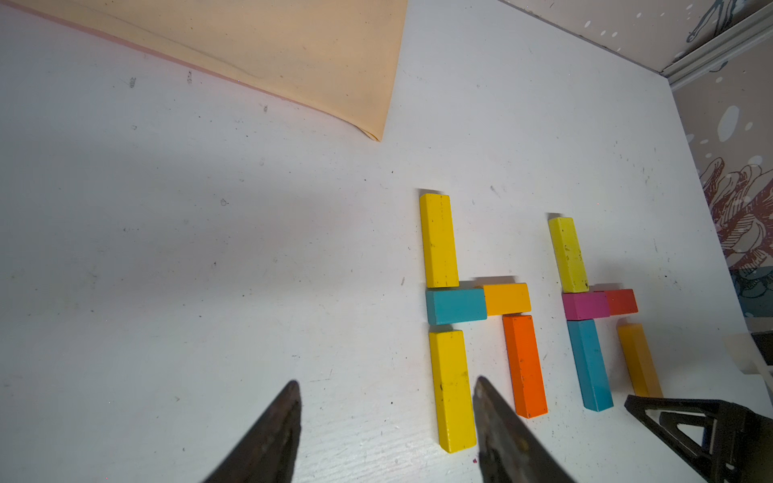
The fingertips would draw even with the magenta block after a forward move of 193 mm.
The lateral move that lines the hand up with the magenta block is 243 mm to the right.
